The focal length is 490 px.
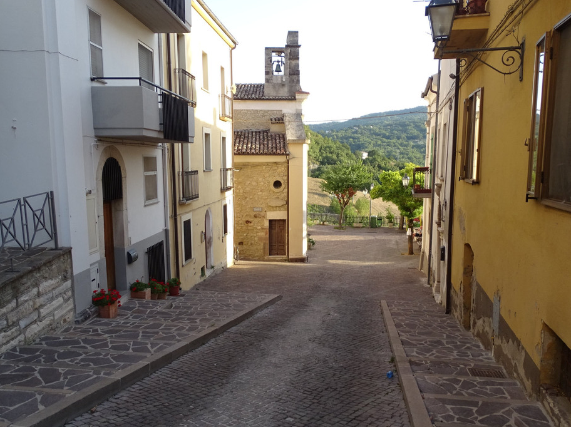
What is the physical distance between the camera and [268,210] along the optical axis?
2540cm

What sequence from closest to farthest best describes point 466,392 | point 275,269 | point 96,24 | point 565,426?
point 565,426 → point 466,392 → point 96,24 → point 275,269

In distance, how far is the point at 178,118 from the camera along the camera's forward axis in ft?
36.1

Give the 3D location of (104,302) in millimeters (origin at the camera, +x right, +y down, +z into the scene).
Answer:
(-3218, 1592, 8654)

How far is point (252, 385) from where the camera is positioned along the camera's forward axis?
629 cm

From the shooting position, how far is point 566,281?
4.30 meters

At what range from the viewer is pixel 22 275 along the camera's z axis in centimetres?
655

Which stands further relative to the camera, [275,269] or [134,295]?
[275,269]

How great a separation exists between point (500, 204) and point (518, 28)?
92.0 inches

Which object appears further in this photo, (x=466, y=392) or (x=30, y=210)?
(x=30, y=210)

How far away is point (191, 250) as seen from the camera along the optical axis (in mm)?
15419

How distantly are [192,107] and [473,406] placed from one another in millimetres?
10338

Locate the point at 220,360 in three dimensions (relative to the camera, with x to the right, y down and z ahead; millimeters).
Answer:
(-996, 2235, 7347)

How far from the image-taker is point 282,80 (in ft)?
90.8

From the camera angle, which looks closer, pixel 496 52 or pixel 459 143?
pixel 496 52

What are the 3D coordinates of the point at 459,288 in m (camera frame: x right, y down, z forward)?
(3.62, 1.57, 10.02)

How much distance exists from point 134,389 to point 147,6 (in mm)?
7788

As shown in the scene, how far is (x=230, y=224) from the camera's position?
69.4 ft

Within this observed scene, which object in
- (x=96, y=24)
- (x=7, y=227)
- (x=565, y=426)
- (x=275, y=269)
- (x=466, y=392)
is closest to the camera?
(x=565, y=426)

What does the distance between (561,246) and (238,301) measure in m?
7.90

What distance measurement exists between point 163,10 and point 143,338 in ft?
22.8

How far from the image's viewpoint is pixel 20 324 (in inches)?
259

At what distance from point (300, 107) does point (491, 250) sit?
20998 millimetres
